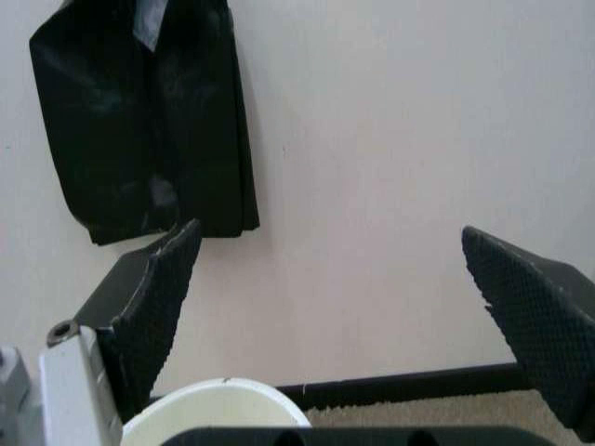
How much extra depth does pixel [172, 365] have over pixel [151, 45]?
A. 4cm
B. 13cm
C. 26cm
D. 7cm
C.
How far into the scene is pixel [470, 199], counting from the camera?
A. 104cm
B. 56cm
B.
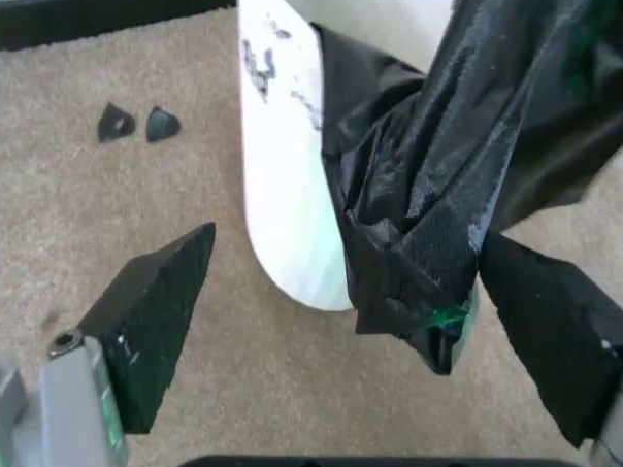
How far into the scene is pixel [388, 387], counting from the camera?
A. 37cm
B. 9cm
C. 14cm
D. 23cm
A.
